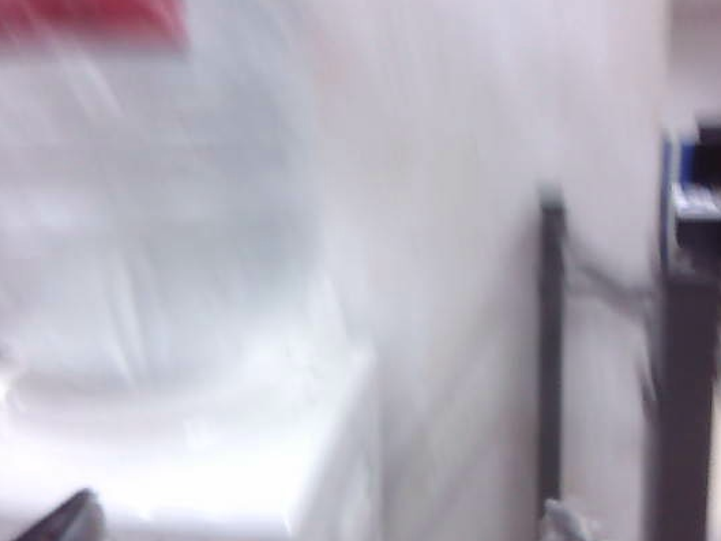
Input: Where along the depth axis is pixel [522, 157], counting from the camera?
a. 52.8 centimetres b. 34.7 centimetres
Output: a. 52.8 centimetres
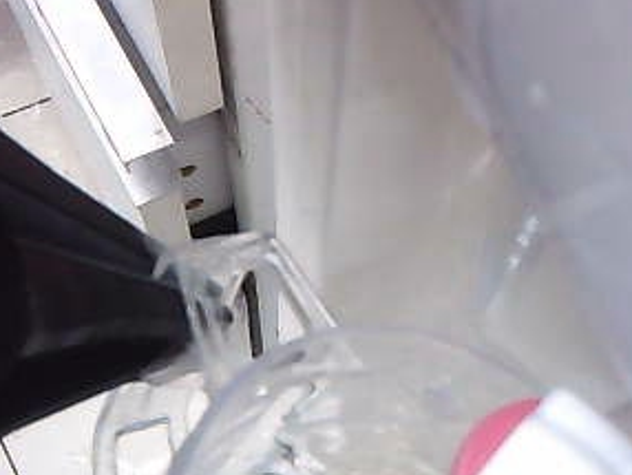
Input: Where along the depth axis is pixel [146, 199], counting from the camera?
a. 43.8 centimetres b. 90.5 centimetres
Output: a. 43.8 centimetres
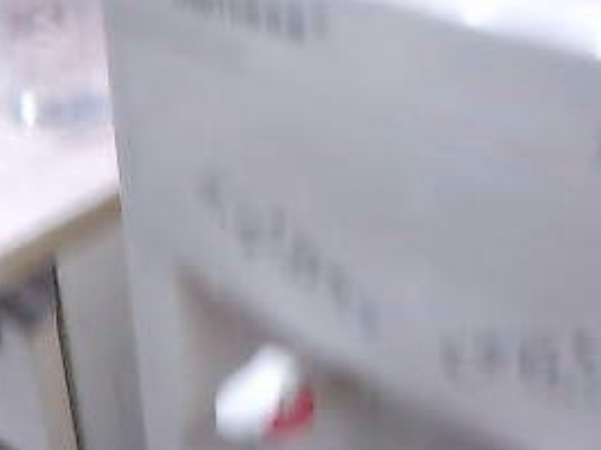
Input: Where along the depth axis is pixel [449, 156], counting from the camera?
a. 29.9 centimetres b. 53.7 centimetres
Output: a. 29.9 centimetres
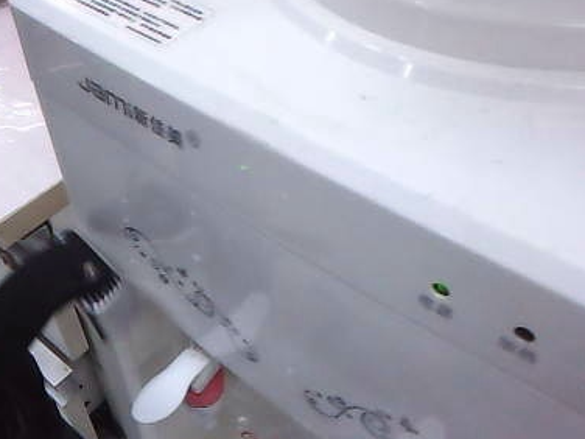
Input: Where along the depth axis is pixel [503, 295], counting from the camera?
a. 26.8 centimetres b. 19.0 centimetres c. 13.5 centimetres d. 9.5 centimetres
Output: b. 19.0 centimetres
